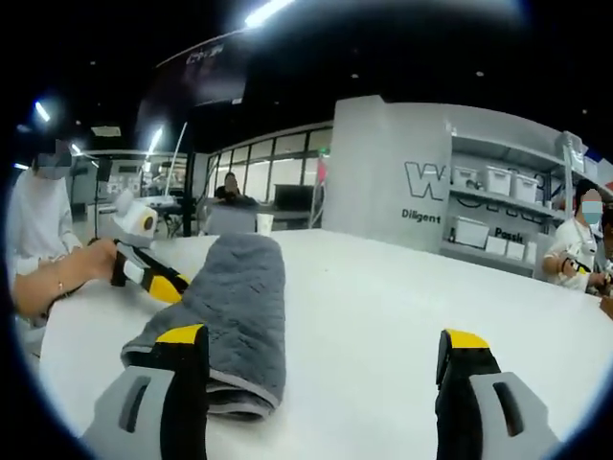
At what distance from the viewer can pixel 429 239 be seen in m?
2.271

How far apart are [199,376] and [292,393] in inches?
4.29

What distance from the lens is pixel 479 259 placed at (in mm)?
1718

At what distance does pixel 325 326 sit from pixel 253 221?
2.183 metres

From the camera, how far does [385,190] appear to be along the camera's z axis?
99.69 inches

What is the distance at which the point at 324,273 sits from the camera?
18.21 inches

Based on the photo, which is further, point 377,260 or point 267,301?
point 377,260

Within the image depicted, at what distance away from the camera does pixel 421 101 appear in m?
2.067

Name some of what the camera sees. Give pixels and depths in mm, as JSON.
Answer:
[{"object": "white table", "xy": [382, 287], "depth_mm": 407}]

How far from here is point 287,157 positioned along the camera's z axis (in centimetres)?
410.4

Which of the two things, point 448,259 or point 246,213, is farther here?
point 246,213

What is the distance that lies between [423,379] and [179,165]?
5.863 m

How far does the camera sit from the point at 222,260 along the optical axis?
301 millimetres

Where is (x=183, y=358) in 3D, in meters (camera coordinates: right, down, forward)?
(-0.061, 0.054, 0.065)

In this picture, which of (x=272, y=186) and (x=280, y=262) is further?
(x=272, y=186)

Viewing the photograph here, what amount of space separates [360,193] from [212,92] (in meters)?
2.435

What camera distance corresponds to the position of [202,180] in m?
5.210

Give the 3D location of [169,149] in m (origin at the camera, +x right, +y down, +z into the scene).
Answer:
(-3.740, -2.234, 3.728)
